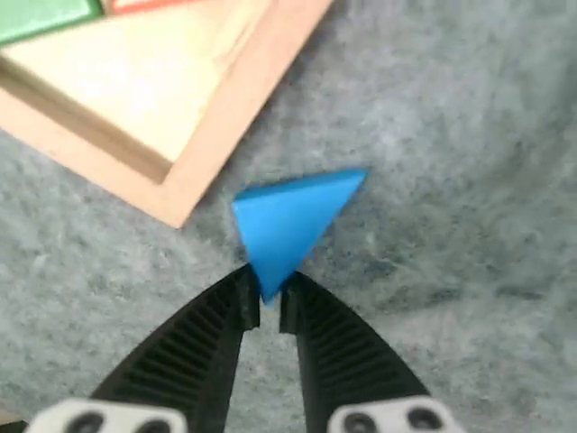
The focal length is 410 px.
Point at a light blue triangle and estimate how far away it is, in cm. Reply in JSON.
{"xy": [293, 217], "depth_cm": 10.5}
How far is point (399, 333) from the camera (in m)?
0.131
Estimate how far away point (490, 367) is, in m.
0.136
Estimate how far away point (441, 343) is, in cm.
13.2
